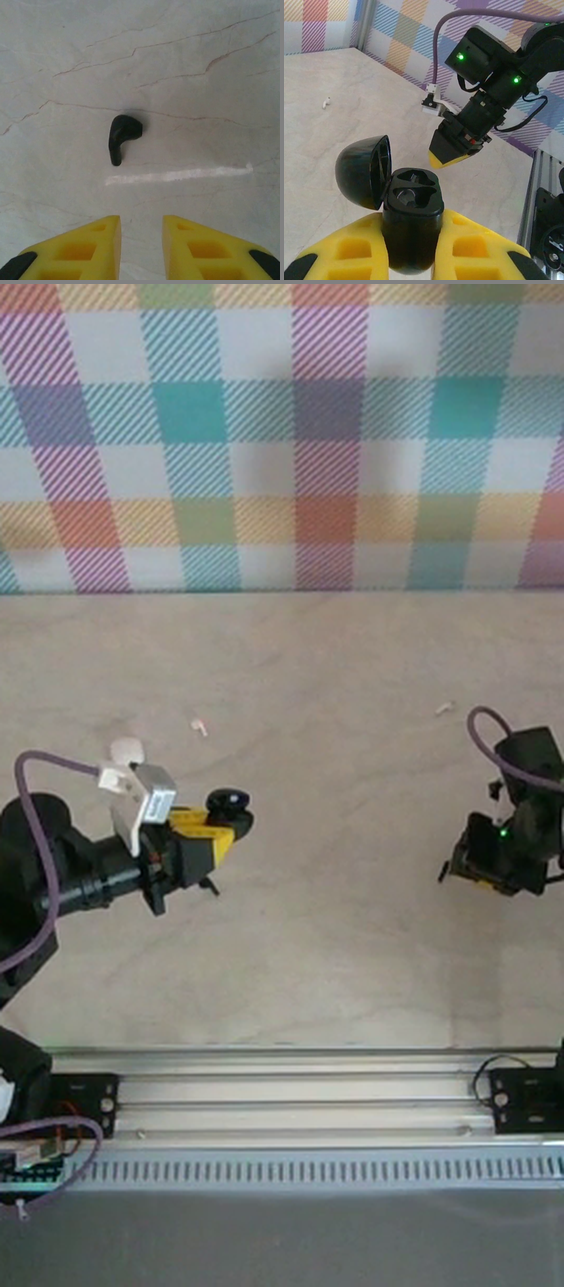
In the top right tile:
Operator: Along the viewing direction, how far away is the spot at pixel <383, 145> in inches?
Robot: 3.8 inches
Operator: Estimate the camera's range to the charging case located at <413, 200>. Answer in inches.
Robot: 3.3 inches
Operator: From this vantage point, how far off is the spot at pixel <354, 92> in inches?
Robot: 23.1 inches
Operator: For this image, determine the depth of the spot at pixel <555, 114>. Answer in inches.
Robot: 27.2 inches
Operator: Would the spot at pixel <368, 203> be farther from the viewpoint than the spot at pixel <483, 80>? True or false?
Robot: false
